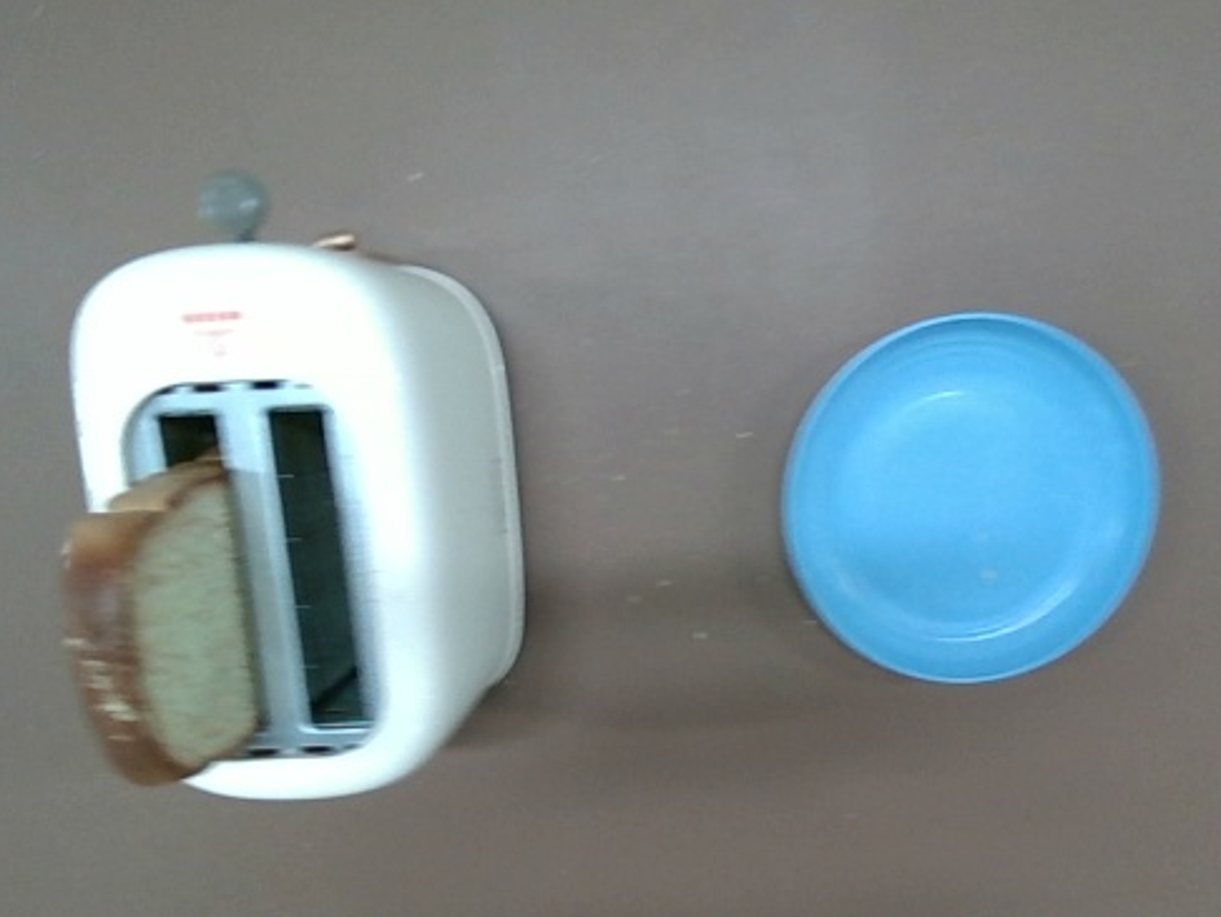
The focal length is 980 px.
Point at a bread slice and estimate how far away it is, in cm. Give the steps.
Position in the image: (159, 629)
Edges: (137, 486), (177, 779)
Apparent size = sqrt((177 - 137)**2 + (779 - 486)**2) = 296 px
Actual size ~ 10.3 cm
Depth = focal length * actual size / apparent size = 980 * 10.3 / 296 = 34.1 cm
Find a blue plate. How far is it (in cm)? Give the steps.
Position in the image: (973, 478)
Edges: (782, 498), (1156, 498)
Apparent size = 1156 - 782 = 374 px
Actual size ~ 20.2 cm
Depth = focal length * actual size / apparent size = 980 * 20.2 / 374 = 52.9 cm
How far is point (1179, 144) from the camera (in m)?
0.507
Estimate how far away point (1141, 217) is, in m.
0.514
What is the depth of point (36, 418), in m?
0.520
